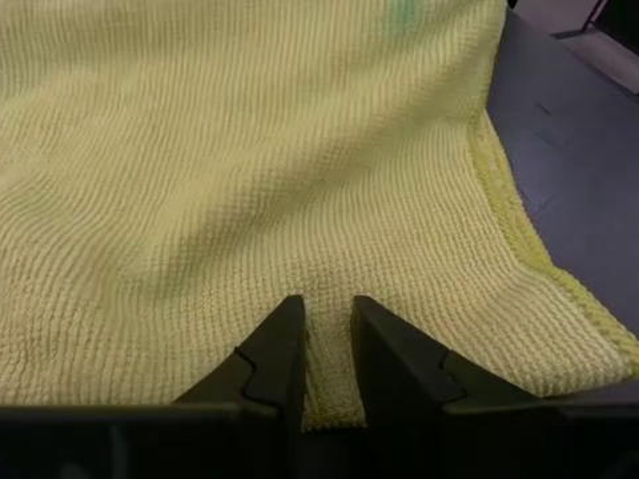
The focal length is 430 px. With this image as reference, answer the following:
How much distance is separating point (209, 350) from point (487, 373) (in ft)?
0.20

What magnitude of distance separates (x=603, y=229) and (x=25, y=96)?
19.3 cm

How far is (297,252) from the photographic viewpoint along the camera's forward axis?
11.6cm

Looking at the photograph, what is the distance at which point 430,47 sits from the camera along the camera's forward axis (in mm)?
155

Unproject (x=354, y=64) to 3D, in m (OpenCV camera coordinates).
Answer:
(0.012, -0.061, 0.151)

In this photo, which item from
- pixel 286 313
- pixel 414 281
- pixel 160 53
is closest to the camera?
pixel 286 313

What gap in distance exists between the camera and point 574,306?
0.342 ft

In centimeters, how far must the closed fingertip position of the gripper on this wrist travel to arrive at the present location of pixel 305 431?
2.7

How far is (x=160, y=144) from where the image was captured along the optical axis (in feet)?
0.44

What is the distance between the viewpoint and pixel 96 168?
0.12 m

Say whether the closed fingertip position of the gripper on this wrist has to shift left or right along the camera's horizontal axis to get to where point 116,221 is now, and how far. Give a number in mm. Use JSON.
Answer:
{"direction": "left", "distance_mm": 59}

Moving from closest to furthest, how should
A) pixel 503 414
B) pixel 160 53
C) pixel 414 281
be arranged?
pixel 503 414, pixel 414 281, pixel 160 53

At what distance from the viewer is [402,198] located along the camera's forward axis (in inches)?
5.17

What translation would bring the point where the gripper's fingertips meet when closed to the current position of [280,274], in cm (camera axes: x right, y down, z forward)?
(-1.3, -1.1, 0.3)

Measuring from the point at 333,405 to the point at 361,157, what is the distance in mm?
72

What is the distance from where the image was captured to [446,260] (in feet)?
0.39

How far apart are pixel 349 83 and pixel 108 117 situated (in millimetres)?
81

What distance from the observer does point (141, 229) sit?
0.12 meters

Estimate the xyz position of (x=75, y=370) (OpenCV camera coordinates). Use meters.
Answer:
(-0.054, 0.029, 0.091)

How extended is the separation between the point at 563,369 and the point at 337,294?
0.05m

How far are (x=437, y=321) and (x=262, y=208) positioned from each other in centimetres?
5.4

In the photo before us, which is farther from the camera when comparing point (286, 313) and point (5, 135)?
point (5, 135)

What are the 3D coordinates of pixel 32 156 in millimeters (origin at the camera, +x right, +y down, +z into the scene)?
(-87, -25, 124)

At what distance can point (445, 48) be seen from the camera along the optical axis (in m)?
0.15

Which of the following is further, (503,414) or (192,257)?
(192,257)

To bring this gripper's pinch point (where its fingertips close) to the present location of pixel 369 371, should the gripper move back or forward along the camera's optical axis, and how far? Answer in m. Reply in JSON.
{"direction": "back", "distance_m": 0.020}
